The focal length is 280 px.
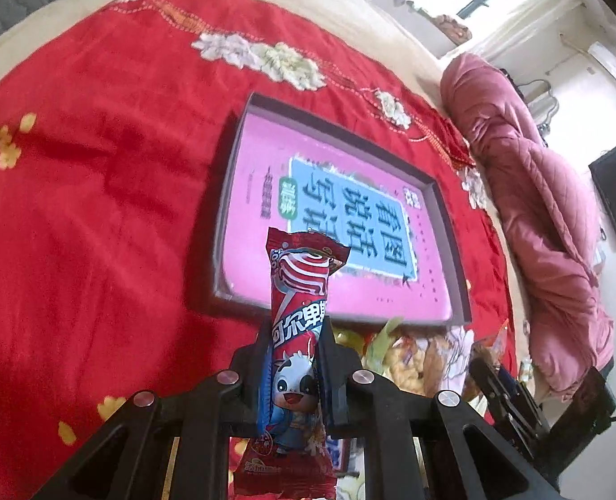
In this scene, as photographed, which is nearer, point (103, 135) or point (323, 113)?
point (103, 135)

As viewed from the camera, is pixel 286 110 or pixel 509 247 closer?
pixel 286 110

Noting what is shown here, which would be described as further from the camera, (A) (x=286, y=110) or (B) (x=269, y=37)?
(B) (x=269, y=37)

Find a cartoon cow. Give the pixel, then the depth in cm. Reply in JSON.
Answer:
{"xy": [294, 385], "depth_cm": 8.5}

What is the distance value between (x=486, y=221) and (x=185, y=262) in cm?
62.0

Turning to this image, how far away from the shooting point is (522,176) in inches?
23.65

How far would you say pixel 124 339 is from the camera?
133 mm

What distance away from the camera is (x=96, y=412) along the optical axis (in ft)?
0.341

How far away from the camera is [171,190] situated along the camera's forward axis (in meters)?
0.194

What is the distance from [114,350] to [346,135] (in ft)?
1.054

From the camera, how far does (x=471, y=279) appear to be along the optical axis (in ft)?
1.248

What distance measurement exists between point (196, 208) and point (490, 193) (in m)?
0.810

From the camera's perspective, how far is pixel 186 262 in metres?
0.183

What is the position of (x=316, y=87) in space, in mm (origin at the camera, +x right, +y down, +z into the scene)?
(14, -238, 356)

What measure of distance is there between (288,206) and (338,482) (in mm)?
245

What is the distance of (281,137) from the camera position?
0.286 meters

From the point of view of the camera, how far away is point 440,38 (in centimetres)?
193.6

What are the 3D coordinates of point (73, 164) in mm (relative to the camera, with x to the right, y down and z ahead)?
(-190, -71, 156)
